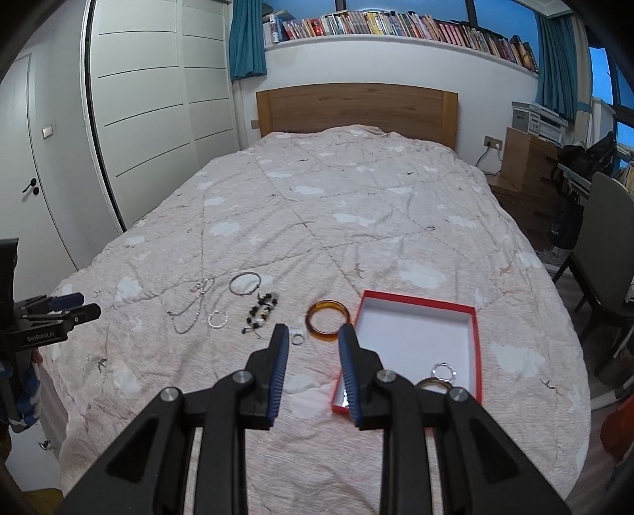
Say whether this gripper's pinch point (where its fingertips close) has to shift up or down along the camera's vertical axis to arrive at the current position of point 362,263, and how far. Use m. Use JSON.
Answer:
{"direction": "up", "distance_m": 0.044}

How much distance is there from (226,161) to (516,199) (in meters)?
1.902

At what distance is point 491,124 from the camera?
4.007ft

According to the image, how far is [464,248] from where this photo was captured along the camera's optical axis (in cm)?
54.0

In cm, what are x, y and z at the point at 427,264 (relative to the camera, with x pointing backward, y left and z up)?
(-49.5, -25.1, 0.5)

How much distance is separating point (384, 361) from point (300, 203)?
0.584 meters

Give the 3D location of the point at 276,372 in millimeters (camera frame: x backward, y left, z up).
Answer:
(-86, 14, -40)

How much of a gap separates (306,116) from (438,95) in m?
1.018

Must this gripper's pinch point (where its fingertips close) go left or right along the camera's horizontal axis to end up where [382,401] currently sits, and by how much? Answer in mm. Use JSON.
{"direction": "right", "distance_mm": 22}

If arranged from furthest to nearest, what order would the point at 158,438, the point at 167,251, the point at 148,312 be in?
1. the point at 167,251
2. the point at 148,312
3. the point at 158,438

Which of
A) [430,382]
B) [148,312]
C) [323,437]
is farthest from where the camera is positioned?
[148,312]

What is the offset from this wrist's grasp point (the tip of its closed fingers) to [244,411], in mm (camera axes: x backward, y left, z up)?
(64, 23, -10)

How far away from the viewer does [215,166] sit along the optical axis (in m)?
1.209

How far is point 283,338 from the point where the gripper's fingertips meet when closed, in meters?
0.028

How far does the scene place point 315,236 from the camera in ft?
1.992

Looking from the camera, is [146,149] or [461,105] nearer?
[146,149]

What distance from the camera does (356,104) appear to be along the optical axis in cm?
146.5

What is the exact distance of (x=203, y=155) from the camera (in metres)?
1.530

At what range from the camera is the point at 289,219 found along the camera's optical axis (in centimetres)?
68.6

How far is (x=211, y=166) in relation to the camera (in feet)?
4.033

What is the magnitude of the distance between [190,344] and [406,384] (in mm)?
407

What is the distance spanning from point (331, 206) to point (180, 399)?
0.726m

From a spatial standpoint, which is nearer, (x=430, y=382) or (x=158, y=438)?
(x=158, y=438)

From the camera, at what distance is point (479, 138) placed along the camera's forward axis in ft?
4.383

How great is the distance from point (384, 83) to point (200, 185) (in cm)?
141.1

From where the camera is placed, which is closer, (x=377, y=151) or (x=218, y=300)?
(x=218, y=300)

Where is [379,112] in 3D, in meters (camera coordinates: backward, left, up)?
(-1.445, -0.477, 1.109)
